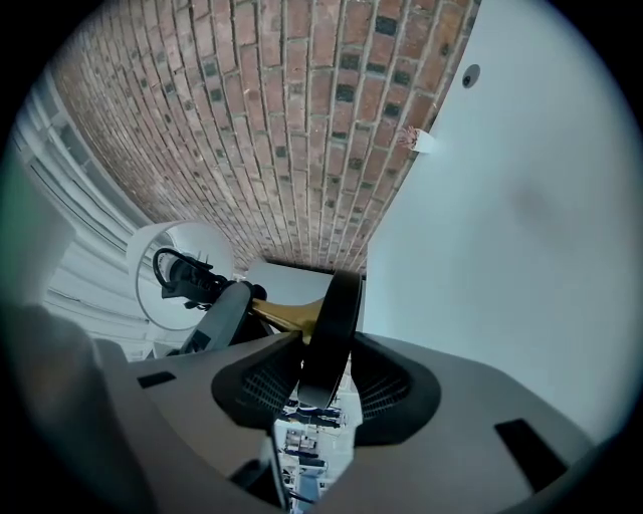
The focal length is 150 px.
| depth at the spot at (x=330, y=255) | 38.4 in |
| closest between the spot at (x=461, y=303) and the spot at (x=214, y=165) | the spot at (x=461, y=303) |
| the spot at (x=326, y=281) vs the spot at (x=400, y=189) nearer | the spot at (x=400, y=189) |
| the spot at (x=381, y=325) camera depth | 18.0 in |
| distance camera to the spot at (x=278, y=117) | 12.5 in |
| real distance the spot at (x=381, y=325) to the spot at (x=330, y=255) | 23.2 in |
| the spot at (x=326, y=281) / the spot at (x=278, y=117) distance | 36.8 in |
